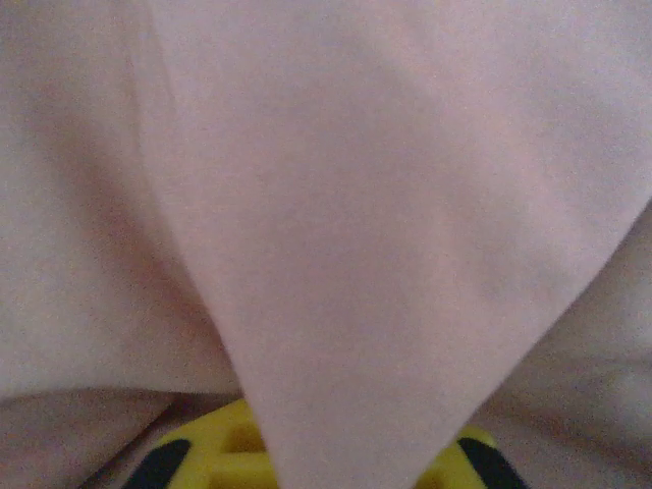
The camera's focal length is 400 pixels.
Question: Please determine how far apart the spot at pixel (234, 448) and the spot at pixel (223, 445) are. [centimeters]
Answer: 0.5 centimeters.

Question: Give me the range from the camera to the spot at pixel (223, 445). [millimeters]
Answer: 62 millimeters.

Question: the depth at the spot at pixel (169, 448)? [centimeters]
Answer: 6.0 centimeters.

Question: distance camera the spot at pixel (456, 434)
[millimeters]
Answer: 63 millimeters.

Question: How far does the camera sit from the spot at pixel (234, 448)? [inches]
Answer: 2.6 inches.

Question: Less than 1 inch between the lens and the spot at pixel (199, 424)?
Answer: Nope.

